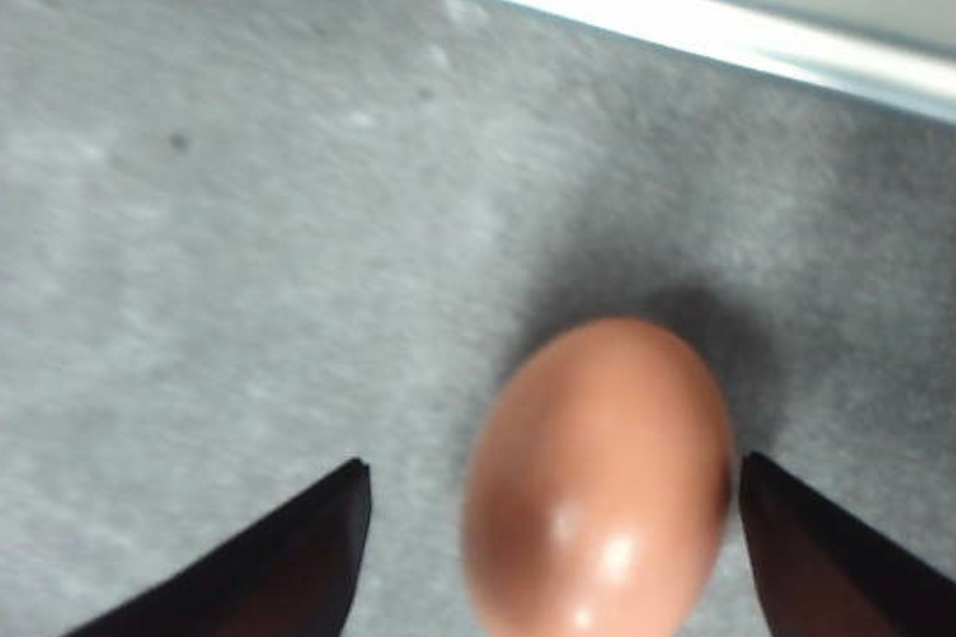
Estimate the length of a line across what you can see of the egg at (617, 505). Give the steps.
Actual size ≈ 4.1 cm
Endpoints: (468, 475), (721, 527)
Apparent size = √((721 - 468)² + (527 - 475)²) = 258 px
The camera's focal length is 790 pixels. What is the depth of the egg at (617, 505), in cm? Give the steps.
Distance = focal length · actual size / apparent size = 790 · 4.1 / 258 = 12.6 cm
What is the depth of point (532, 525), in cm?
11.8
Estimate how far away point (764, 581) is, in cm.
11.2
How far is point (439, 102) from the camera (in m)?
0.16
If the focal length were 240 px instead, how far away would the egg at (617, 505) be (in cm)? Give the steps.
Distance = focal length · actual size / apparent size = 240 · 4.1 / 258 = 3.8 cm
